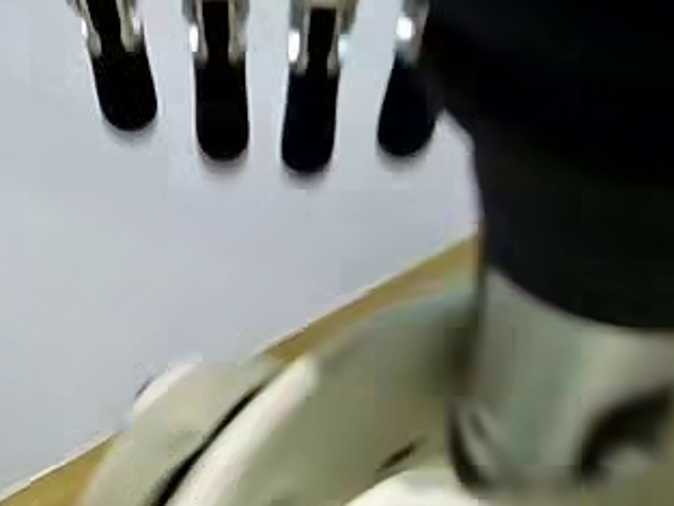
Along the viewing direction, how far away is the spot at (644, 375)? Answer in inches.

3.8

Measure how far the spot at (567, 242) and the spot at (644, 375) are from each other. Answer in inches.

1.2

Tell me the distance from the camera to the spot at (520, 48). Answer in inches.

2.4

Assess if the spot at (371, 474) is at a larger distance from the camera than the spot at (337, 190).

Nope

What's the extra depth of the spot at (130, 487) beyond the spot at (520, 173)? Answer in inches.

3.2

